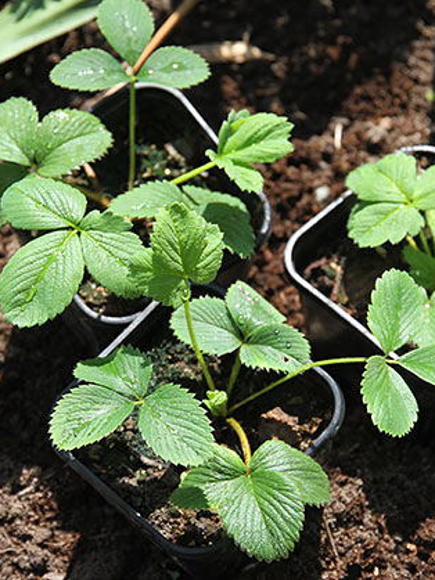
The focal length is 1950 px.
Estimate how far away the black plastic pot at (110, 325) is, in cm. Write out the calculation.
Endpoints: (103, 92), (101, 352)
Real size ≈ 11.7 cm
Size in the image = √((103 − 101)² + (352 − 92)²) = 260 px
Distance = focal length × real size / size in the image = 1950 × 11.7 / 260 = 87.8 cm
